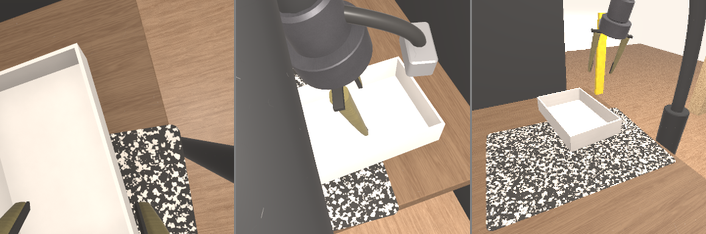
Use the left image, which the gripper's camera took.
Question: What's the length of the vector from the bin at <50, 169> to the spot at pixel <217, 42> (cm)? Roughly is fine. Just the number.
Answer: 123

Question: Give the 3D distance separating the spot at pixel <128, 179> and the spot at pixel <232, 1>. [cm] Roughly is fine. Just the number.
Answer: 134

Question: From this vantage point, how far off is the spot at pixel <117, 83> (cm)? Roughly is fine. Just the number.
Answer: 28

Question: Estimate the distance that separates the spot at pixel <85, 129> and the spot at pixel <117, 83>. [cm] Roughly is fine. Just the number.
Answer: 8

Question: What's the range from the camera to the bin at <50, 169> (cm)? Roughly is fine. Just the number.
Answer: 28

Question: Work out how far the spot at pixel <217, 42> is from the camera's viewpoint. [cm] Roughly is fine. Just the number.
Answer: 120

